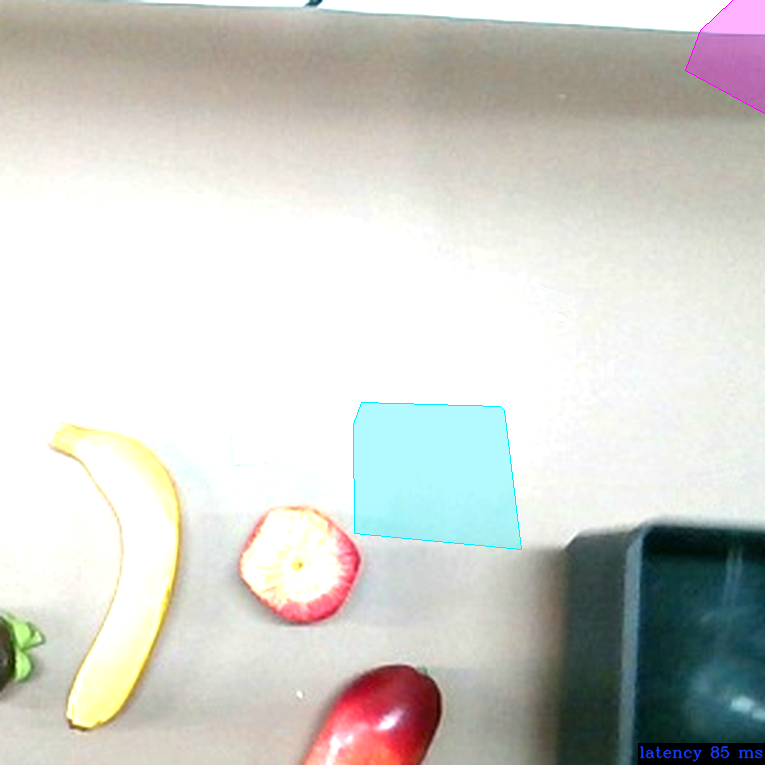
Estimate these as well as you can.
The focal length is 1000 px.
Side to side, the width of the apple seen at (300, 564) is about 66 millimetres.
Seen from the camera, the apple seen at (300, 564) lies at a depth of 583 millimetres.
